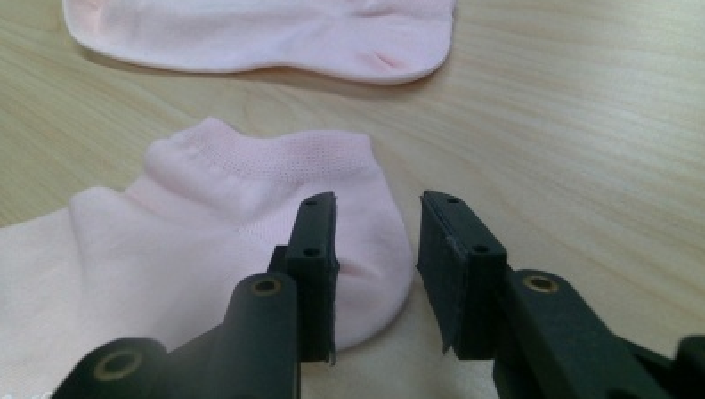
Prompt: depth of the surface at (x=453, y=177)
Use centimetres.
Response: 14 cm

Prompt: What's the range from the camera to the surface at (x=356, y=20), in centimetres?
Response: 19 cm

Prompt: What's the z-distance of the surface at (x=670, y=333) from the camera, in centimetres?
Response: 10 cm

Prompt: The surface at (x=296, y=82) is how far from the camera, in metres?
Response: 0.17 m

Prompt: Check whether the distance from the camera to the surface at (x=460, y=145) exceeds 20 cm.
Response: Nope

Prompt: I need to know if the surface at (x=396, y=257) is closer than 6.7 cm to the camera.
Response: Nope

